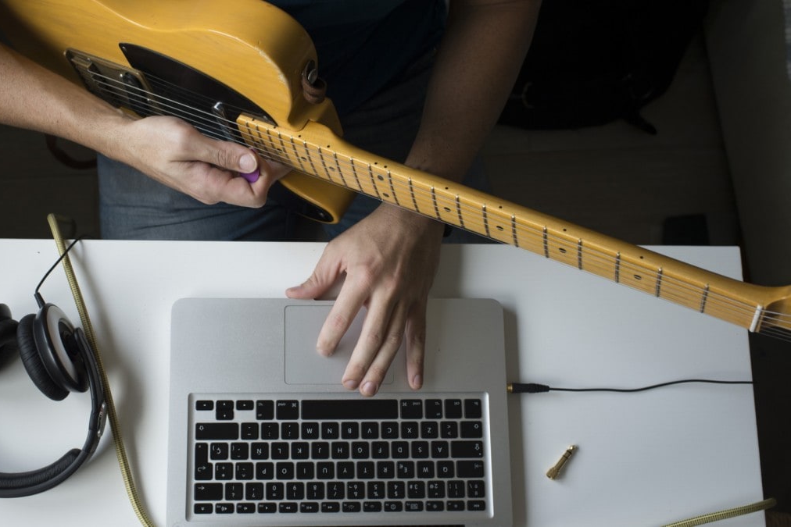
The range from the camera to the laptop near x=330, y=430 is 1.051 metres.
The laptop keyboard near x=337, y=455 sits 1.048 metres from the camera.
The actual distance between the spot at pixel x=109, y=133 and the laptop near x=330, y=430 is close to 0.374 metres.
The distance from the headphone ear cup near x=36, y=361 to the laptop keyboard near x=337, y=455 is 0.299 metres.
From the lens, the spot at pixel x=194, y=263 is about 1.104 metres away.
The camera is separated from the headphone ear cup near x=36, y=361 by 1.009 metres.
